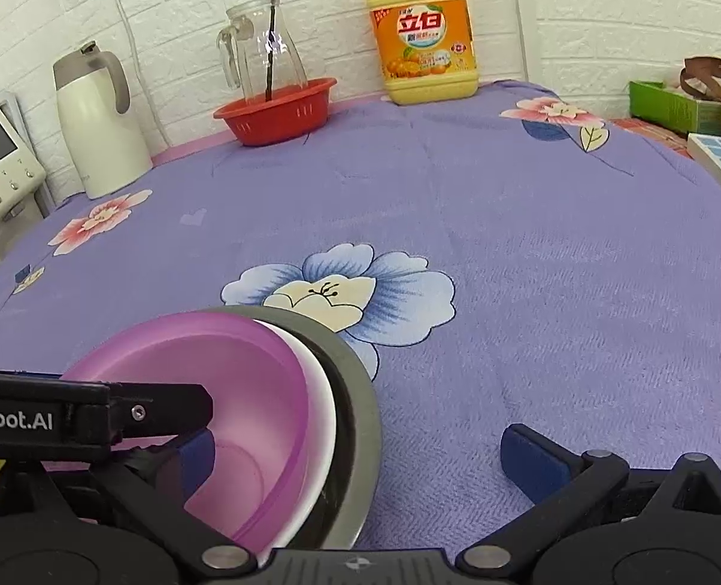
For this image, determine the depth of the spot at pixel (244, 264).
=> 12.1in
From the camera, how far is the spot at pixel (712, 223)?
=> 9.0in
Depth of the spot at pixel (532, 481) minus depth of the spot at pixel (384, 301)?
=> -5.1in
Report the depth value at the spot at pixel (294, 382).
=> 5.0in
